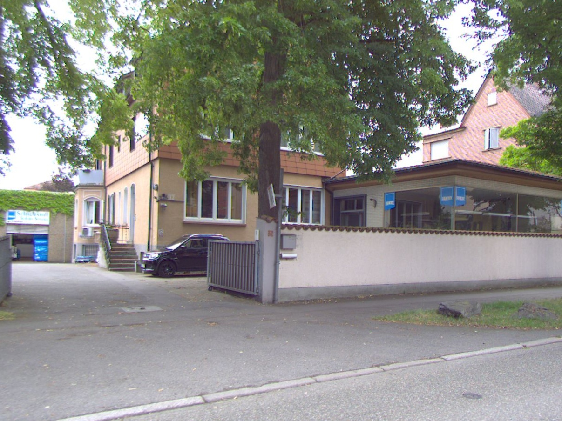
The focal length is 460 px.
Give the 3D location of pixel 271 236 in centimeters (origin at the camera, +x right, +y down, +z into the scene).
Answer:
(-22, 58, 1060)

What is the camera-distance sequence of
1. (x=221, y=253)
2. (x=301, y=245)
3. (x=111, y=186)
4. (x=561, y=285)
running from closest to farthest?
(x=301, y=245) → (x=221, y=253) → (x=561, y=285) → (x=111, y=186)

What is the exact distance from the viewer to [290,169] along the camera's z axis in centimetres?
2183

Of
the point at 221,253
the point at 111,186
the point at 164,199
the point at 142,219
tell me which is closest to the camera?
the point at 221,253

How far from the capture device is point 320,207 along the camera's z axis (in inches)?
898

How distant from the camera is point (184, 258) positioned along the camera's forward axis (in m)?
17.0

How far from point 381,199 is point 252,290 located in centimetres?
1093

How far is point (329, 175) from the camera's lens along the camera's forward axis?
22.2m

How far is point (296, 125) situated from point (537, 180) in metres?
15.9

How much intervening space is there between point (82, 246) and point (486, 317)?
1082 inches

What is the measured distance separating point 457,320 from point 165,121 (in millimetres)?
8254

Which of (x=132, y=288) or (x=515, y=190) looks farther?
(x=515, y=190)

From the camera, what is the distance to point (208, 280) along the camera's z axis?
1240 cm

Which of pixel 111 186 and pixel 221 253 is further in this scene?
pixel 111 186

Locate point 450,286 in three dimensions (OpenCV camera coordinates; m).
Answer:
(5.12, 2.21, 13.68)

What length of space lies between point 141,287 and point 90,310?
3637mm

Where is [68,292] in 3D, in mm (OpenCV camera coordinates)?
(-4949, 1841, 10660)

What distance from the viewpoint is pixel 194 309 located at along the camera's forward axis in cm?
888

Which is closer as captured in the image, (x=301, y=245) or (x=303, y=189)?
(x=301, y=245)

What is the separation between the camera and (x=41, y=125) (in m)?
13.1

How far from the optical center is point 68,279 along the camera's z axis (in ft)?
43.9

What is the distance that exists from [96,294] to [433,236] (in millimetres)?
9287

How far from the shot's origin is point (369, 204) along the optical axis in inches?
813
